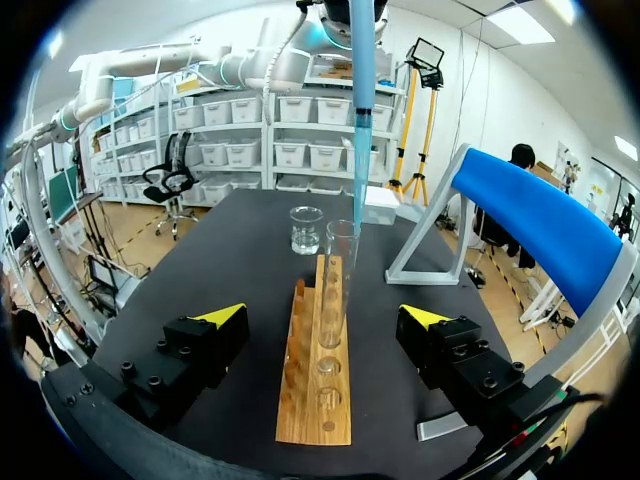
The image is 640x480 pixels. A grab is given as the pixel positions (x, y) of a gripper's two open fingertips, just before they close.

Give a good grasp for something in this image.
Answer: [[285, 225], [326, 227]]

